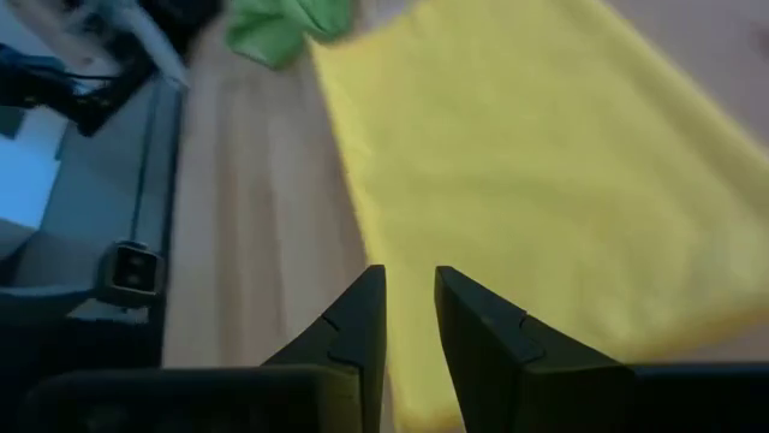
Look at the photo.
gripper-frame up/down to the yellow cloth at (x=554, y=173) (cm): up 0.3
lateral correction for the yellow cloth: right
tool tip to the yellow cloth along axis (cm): 10.9
